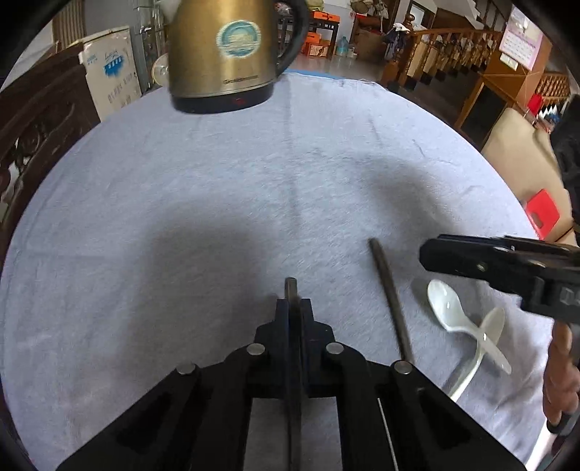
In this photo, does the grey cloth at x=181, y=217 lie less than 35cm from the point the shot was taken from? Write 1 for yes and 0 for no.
1
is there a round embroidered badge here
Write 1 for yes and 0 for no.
0
